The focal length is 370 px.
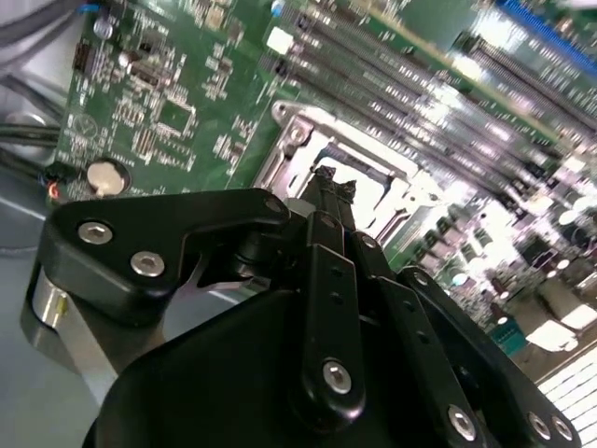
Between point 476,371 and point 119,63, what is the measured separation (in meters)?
0.18

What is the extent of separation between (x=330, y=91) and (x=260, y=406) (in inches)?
5.76

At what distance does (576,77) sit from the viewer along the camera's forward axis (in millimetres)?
167

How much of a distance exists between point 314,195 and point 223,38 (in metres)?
0.09

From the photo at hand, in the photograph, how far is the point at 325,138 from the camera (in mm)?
181

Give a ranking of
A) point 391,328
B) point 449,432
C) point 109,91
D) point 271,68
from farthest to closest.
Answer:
point 109,91 → point 271,68 → point 391,328 → point 449,432

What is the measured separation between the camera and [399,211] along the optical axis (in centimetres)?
20.3

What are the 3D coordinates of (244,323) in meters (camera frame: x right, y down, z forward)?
(-0.010, 0.020, 0.074)

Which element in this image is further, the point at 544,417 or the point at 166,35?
the point at 166,35

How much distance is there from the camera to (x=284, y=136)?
0.18 m

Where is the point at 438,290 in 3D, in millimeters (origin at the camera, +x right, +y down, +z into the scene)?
(45, 22, 116)

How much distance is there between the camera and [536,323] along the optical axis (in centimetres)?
21.2

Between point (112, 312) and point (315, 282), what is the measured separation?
4.2cm

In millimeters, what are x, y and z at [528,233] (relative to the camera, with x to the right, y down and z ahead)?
(133, 7, 210)

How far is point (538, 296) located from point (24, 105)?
31.8 centimetres

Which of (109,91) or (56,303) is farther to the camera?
(109,91)

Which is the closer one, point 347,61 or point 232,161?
point 347,61

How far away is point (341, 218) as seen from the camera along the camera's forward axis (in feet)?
0.44

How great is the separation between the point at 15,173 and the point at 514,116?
280 mm

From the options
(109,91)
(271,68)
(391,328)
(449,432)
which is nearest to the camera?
(449,432)

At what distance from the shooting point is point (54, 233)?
68 mm

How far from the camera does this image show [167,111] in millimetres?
184

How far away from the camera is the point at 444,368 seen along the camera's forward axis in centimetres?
7.6
